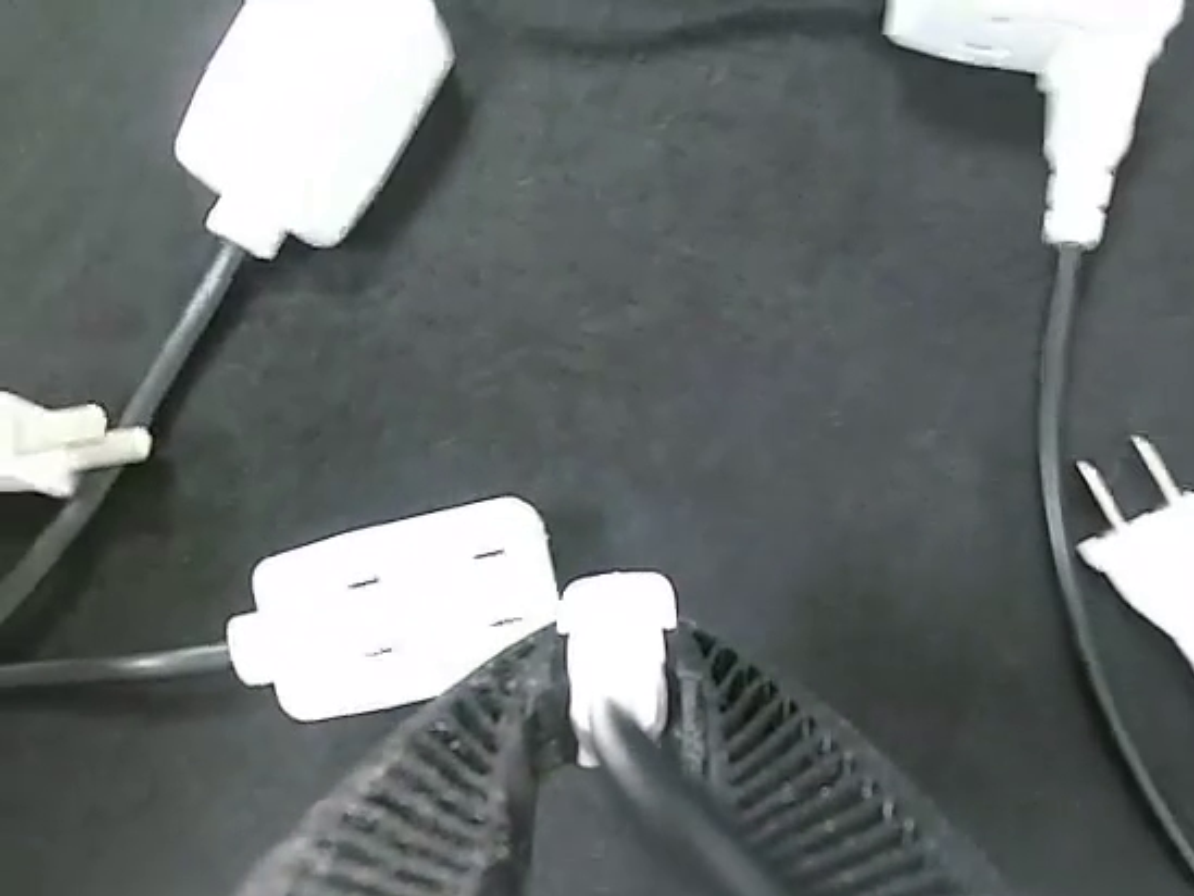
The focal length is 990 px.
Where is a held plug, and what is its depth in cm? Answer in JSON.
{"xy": [616, 629], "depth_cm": 12.6}
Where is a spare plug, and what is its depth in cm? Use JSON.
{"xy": [1173, 570], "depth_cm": 18.7}
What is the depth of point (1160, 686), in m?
0.194
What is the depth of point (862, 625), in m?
0.192
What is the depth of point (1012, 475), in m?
0.196
